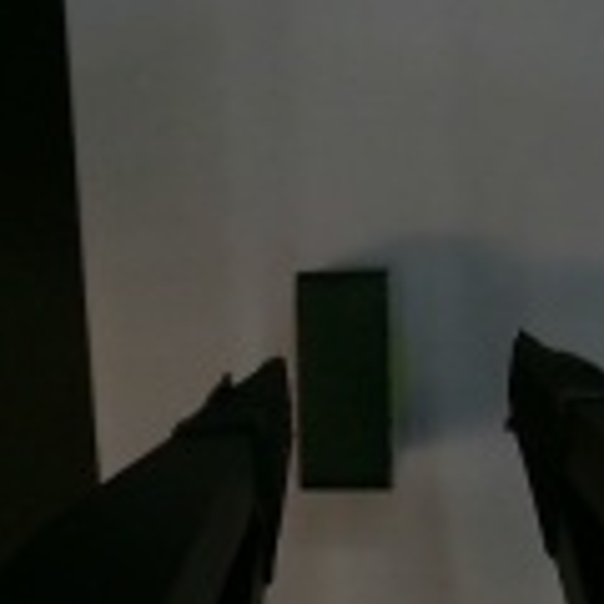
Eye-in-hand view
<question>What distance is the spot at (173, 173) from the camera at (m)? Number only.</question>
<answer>0.22</answer>
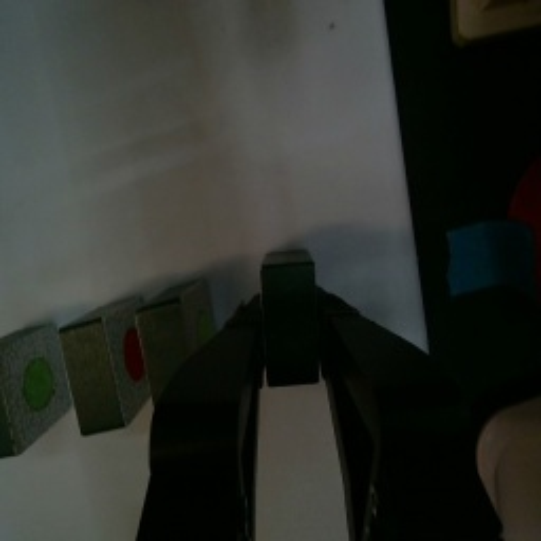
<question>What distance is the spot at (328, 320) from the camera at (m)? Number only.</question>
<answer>0.11</answer>
